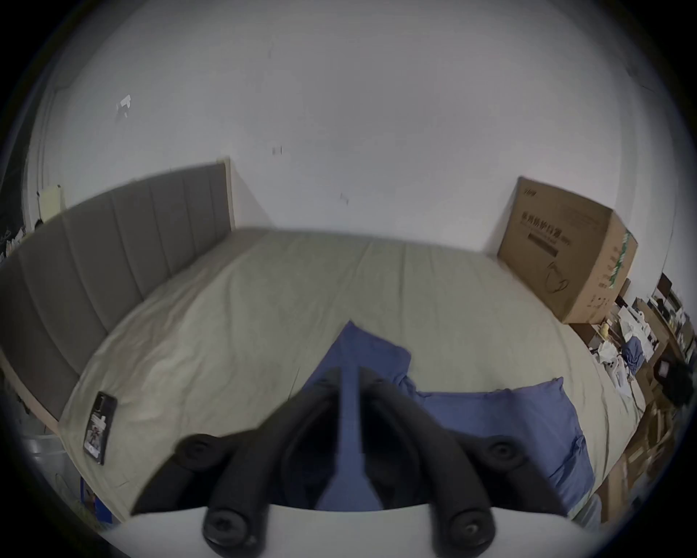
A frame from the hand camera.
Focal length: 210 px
Is the camera closer to pixel (443, 239) than to pixel (440, 177)? Answer in JSON.
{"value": false}

From this vantage point, how far off is pixel (329, 115)? (Unit: cm) Round it. Answer in JSON.
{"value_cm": 72}

Give the depth of pixel (358, 201) relative to the camera. (Unit: cm) Round it. Answer in JSON.
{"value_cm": 93}

i need the depth for pixel (428, 341)
(Unit: cm) Round it. Answer in JSON.
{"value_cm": 43}

